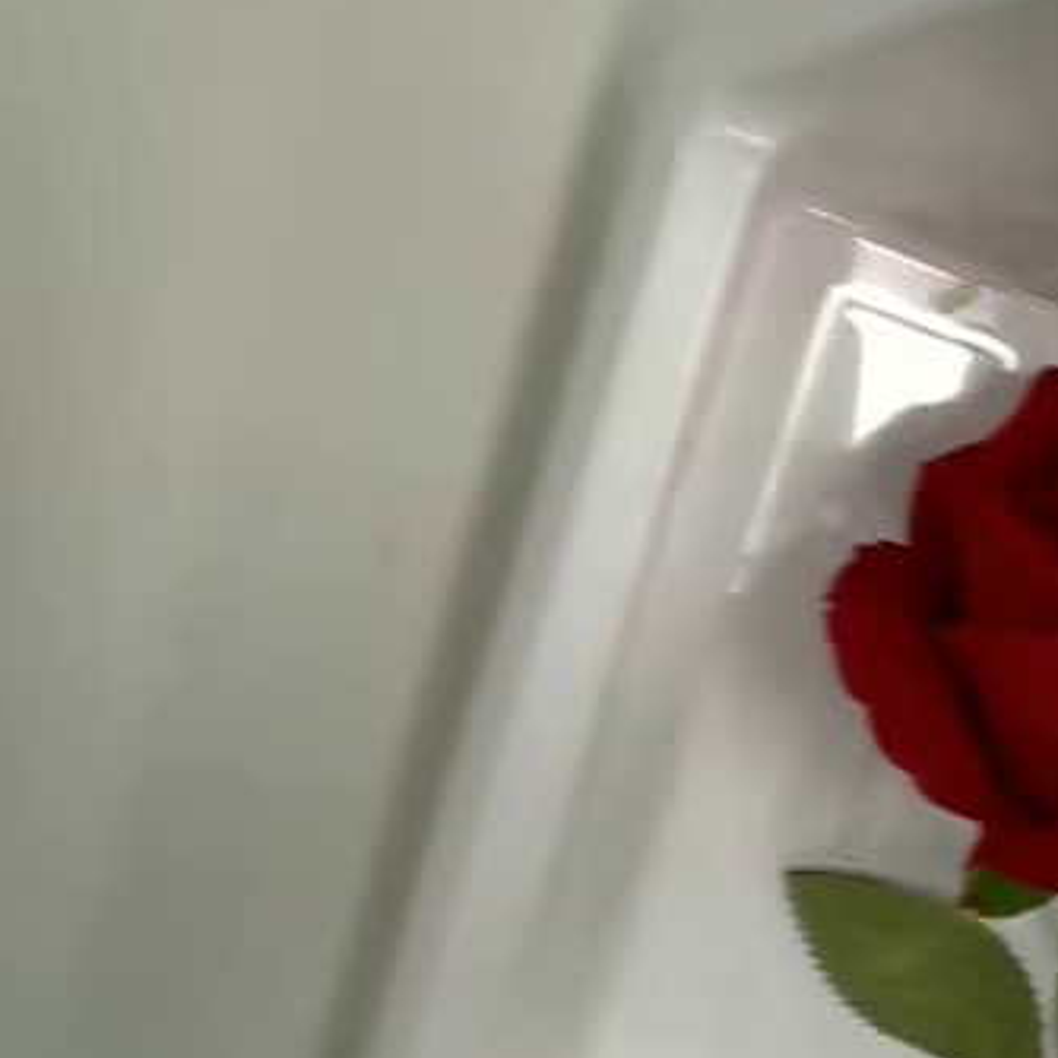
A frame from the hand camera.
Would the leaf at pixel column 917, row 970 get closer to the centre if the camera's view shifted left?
no
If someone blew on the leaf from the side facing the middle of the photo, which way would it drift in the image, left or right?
right
